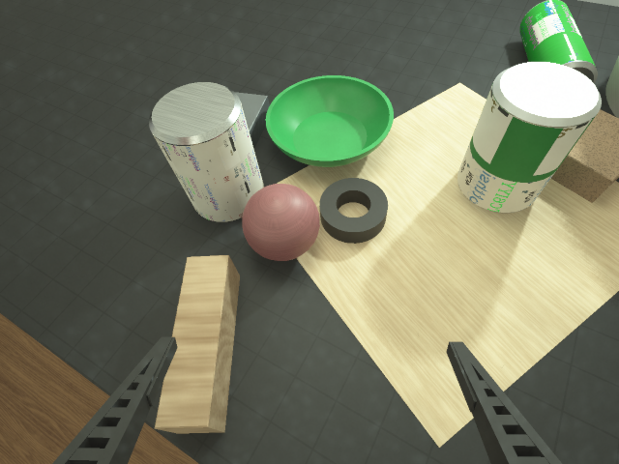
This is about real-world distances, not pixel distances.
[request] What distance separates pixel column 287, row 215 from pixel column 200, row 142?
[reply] about 8.4 cm
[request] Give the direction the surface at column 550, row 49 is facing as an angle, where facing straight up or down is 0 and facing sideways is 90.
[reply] about 44°
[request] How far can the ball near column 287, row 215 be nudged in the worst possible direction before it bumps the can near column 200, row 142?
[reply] about 1.6 cm
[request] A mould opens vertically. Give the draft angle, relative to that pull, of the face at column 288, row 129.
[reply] about 47°
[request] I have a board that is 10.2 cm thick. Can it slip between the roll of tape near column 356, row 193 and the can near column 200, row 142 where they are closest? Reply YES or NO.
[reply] NO
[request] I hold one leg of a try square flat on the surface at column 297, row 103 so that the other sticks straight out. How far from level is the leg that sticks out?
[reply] about 38°
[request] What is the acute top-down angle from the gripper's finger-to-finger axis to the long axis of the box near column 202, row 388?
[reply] about 88°
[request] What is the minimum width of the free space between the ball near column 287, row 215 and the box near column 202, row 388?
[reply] about 1.9 cm
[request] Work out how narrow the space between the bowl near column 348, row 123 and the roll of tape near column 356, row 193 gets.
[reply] about 1.5 cm
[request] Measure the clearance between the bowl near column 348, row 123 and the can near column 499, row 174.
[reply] about 7.5 cm
